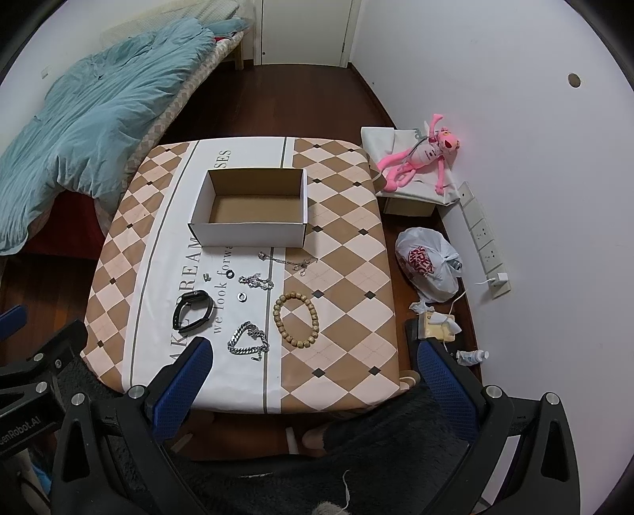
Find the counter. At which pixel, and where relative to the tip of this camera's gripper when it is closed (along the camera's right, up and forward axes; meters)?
[349,238], offset (0.059, 0.092, 0.301)

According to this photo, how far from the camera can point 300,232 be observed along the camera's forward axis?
1.212 feet

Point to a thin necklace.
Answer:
[287,262]

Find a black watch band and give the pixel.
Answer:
(193, 310)

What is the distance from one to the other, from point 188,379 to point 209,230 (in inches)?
12.10

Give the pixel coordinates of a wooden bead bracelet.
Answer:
[296, 319]

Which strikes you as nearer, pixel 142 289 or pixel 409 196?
pixel 142 289

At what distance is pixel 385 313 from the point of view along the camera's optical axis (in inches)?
14.85

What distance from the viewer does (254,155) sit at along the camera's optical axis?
1.638ft

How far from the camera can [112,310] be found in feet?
1.053

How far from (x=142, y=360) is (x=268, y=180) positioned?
38.0 cm

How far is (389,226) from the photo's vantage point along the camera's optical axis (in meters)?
0.999

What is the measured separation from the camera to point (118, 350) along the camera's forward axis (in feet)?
0.970

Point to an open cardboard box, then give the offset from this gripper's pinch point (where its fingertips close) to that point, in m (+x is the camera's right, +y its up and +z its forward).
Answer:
[250, 206], offset (-0.123, 0.154, 0.306)

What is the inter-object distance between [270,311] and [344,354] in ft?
0.422

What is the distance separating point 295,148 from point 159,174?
1.076ft

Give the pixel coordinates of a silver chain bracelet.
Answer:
(248, 343)

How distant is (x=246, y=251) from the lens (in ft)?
1.306

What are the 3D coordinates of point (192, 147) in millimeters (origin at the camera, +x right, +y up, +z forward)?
(-306, 306, 501)

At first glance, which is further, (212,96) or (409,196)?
(212,96)

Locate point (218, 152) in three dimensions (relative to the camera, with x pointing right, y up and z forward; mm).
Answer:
(-229, 276, 496)

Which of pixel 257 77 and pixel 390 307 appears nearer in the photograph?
pixel 390 307

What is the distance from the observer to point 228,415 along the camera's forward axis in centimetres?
64.4
